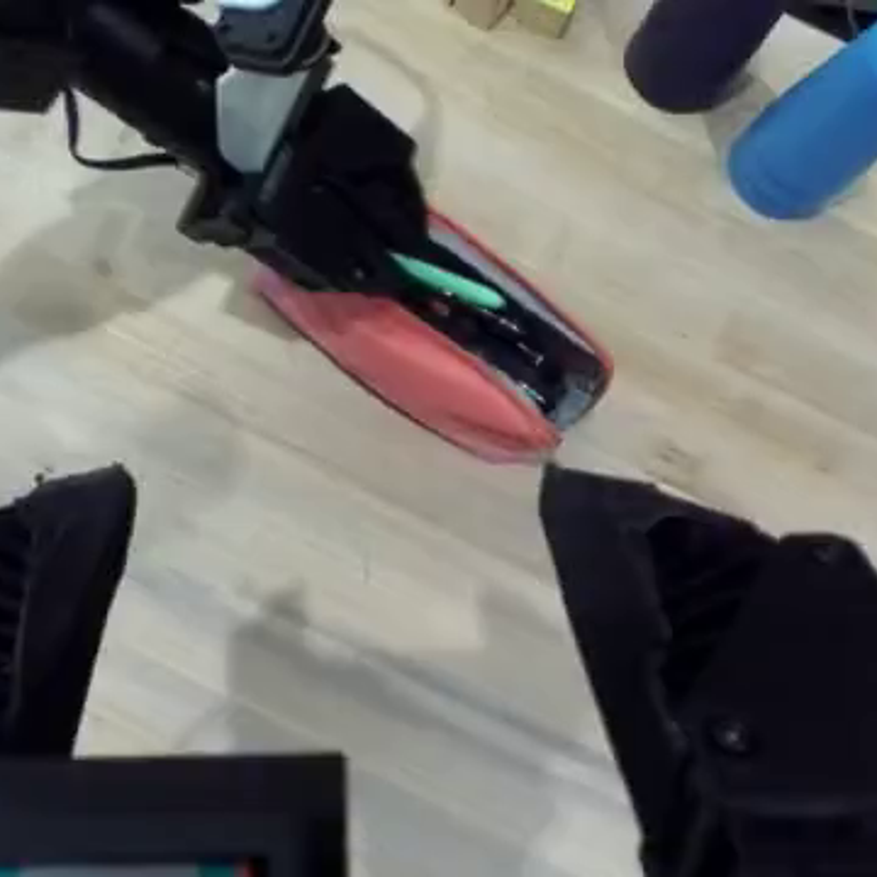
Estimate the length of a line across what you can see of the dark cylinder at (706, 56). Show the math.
Actual span ≈ 8.1 cm
Edges: (627, 56), (751, 56)
Span in the image = 751 - 627 = 124 px
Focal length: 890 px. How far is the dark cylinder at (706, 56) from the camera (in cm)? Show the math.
Distance from the camera = focal length · actual span / span in the image = 890 · 8.1 / 124 = 58.1 cm
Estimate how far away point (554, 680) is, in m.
0.537
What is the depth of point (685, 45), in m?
0.570
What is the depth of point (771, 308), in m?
0.597
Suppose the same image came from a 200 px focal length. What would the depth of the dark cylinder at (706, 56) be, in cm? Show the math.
Distance from the camera = focal length · actual span / span in the image = 200 · 8.1 / 124 = 13.1 cm
